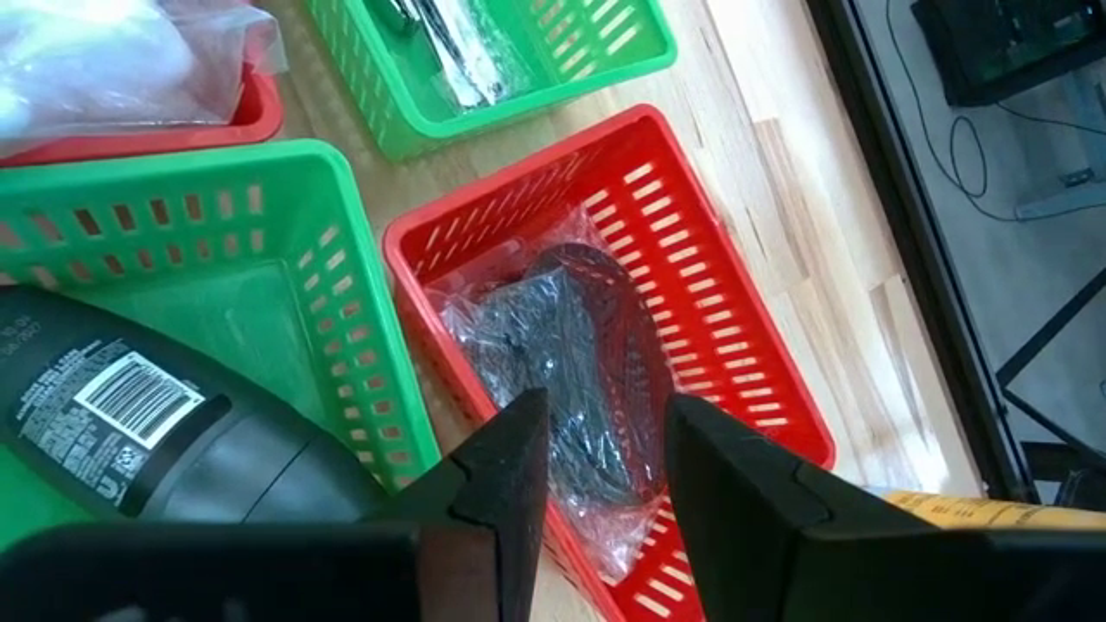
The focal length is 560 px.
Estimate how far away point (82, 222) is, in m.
0.125
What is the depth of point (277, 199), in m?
0.148
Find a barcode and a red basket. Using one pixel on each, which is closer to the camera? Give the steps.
Barcode: pixel (135, 396), depth ≈ 13.0 cm
Red basket: pixel (616, 171), depth ≈ 21.4 cm
Depths: 13.0 < 21.4
Closer: barcode
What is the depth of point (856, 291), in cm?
33.3
